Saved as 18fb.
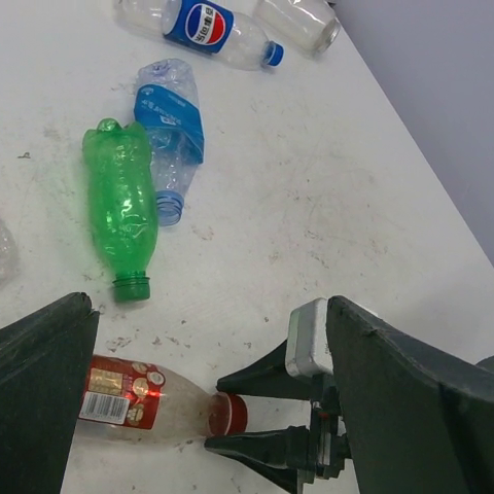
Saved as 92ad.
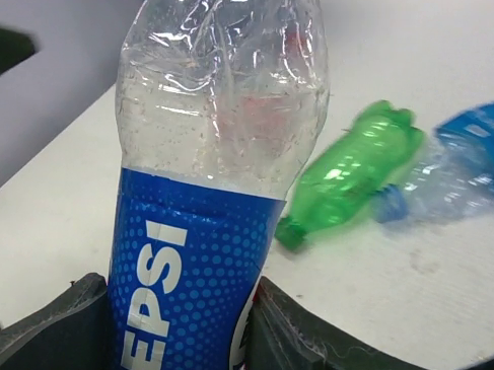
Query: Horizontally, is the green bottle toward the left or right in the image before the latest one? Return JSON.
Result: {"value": "left"}
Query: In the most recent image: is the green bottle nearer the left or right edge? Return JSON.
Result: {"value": "right"}
